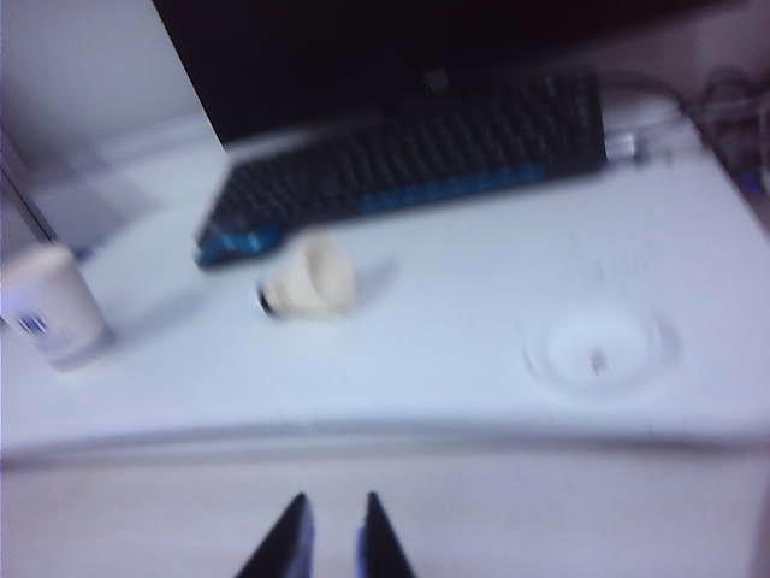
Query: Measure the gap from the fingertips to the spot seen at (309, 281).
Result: roughly 313 mm
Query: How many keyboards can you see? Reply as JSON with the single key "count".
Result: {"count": 1}
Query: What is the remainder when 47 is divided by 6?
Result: The remainder is 5.
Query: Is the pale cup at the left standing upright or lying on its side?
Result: The pale cup is standing upright.
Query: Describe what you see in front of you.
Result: The view is blurry and shows a white desk with a dark keyboard in front of a black screen. A pale cup is on the left, a small cream cone-shaped object with a dark tip is near the middle, and a round white item is on the right. Two dark gripper tips show at the bottom edge.
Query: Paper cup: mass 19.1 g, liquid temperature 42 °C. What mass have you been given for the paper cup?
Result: The paper cup's mass is given as 19.1 g.
